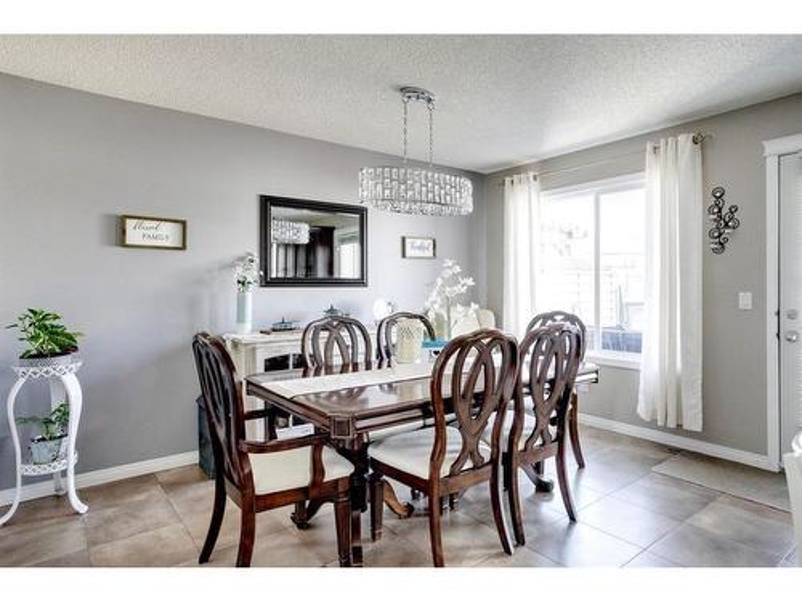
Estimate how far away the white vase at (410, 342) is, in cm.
277.5
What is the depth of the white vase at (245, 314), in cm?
332.8
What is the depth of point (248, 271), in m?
3.400
